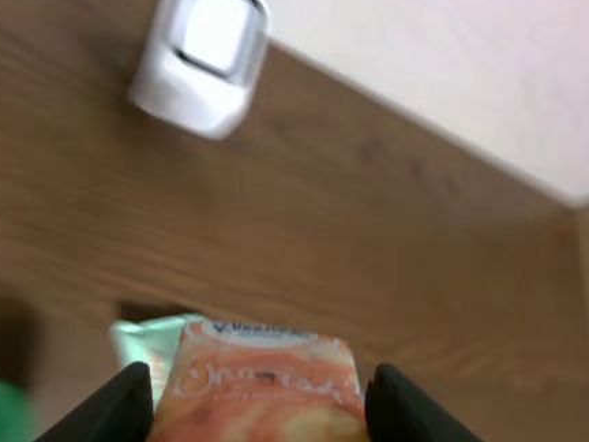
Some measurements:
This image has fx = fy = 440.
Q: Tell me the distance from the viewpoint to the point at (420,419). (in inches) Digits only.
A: 2.7
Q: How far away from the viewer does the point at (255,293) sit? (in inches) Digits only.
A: 16.5
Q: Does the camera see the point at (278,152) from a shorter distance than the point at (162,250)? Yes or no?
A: no
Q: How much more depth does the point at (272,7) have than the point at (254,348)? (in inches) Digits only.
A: 14.7
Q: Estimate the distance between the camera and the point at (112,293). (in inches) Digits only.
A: 13.4
